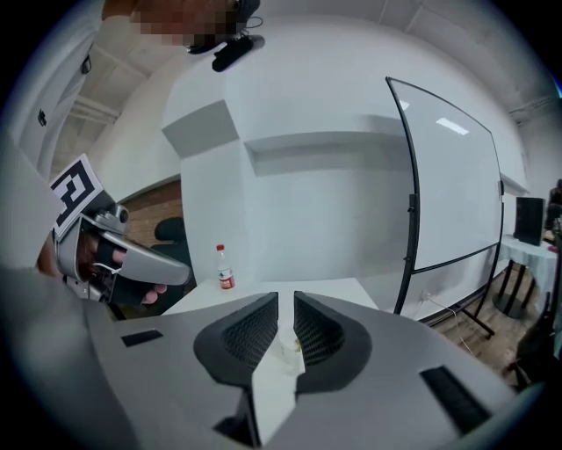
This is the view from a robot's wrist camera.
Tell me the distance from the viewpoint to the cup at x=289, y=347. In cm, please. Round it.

About 22 centimetres from the camera.

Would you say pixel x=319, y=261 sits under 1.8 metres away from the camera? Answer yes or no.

yes

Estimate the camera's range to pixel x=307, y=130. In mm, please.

The depth is 540 millimetres.

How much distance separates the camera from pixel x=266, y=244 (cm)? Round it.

I'd estimate 78 centimetres.

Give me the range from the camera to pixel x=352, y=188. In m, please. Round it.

Estimated at 0.68 metres.

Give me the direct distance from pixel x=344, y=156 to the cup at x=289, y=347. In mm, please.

Somewhere around 854 millimetres.

